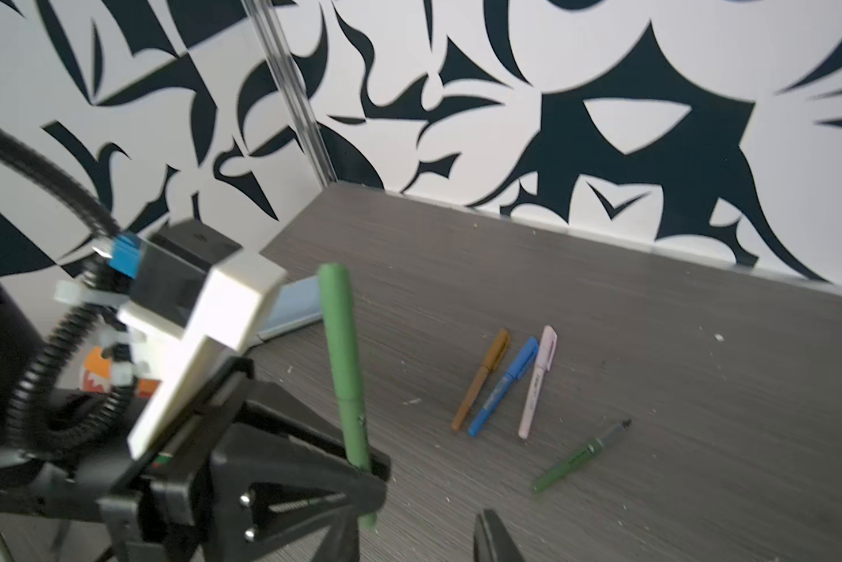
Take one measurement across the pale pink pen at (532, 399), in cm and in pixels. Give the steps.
Actual span ≈ 13.5 cm
Opposite edges: (522, 439), (552, 328)
Apparent span = sqrt((552 - 522)^2 + (439 - 328)^2) = 115 px
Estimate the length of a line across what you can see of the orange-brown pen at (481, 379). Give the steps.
Actual span ≈ 13.6 cm
Opposite edges: (453, 430), (508, 331)
Apparent span = sqrt((508 - 453)^2 + (430 - 331)^2) = 113 px
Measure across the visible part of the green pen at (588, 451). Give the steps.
Actual span ≈ 12.1 cm
Opposite edges: (532, 490), (630, 423)
Apparent span = sqrt((630 - 532)^2 + (490 - 423)^2) = 119 px
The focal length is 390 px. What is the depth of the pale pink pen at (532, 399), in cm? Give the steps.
Depth = focal length * actual span / apparent span = 390 * 13.5 / 115 = 45.8 cm
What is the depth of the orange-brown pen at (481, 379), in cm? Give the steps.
Depth = focal length * actual span / apparent span = 390 * 13.6 / 113 = 46.9 cm
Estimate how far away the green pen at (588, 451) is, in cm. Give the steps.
Depth = focal length * actual span / apparent span = 390 * 12.1 / 119 = 39.7 cm
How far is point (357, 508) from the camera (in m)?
0.186
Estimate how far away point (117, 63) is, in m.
0.535
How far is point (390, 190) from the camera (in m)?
0.803
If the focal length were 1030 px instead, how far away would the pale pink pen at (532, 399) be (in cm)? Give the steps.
Depth = focal length * actual span / apparent span = 1030 * 13.5 / 115 = 120.9 cm
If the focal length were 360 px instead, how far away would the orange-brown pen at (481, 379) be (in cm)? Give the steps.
Depth = focal length * actual span / apparent span = 360 * 13.6 / 113 = 43.3 cm
